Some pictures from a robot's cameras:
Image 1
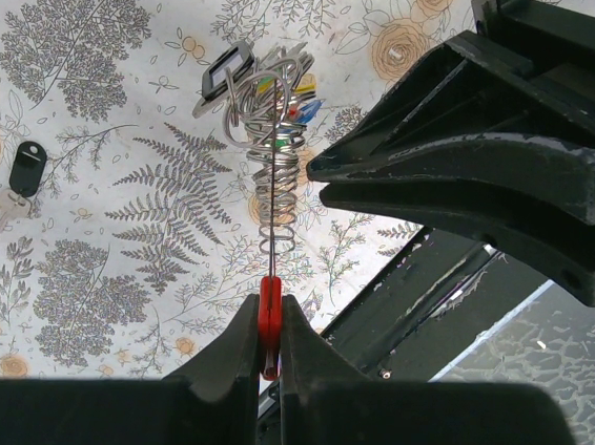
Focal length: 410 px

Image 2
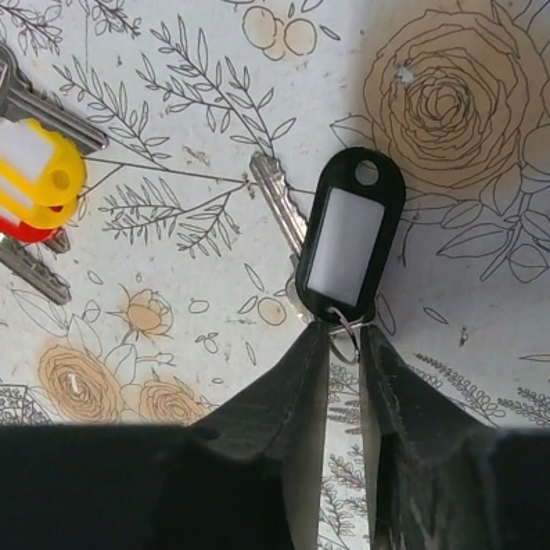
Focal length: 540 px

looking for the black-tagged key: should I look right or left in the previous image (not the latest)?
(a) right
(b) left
(b) left
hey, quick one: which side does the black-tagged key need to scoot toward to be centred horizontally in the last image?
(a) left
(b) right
(a) left
